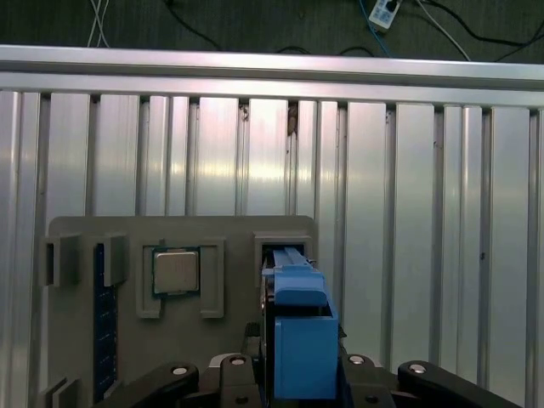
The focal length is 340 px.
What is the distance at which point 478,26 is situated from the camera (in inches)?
45.39

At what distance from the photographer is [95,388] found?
0.763ft

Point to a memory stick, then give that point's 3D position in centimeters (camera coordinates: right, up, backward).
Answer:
[100,315], at (-12.0, -7.7, -23.8)

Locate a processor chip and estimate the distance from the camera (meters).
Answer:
(176, 270), 0.251 meters

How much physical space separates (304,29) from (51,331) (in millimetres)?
1142

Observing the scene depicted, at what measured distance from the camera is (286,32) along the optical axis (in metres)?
1.118

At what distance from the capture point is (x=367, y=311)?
27.0 centimetres

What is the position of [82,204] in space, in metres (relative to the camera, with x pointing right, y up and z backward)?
(-0.150, 0.003, -0.268)

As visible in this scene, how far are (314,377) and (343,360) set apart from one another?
12 millimetres

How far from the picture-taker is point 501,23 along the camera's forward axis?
1158 millimetres

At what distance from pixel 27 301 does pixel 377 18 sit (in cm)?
123.9

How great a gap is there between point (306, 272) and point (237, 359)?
40 mm

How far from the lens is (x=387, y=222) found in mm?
274

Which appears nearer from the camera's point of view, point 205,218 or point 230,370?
point 230,370

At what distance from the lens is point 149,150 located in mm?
271

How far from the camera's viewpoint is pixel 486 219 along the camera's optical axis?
276mm

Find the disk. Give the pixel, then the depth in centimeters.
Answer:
(302,341), 11.2 centimeters

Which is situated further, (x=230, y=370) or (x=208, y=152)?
(x=208, y=152)

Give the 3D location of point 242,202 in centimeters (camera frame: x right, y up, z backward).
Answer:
(-2.2, 0.4, -27.2)
